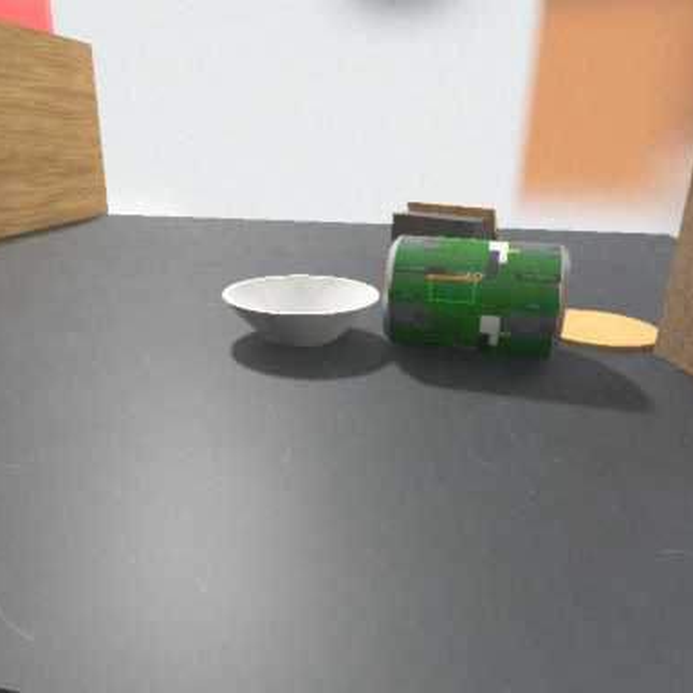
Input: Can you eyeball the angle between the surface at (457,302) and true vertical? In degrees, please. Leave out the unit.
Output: 6
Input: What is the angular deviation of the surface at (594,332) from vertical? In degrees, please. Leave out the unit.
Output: 90
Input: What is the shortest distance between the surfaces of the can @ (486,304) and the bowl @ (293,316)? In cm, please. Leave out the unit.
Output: 0.7
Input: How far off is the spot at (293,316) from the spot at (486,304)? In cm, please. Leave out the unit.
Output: 11.9
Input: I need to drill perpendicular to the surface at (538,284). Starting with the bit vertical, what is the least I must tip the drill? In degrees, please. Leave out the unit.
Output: 60
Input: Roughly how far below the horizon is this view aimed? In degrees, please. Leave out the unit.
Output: 19
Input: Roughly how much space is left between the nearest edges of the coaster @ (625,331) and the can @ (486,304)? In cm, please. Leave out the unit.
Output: 1.4
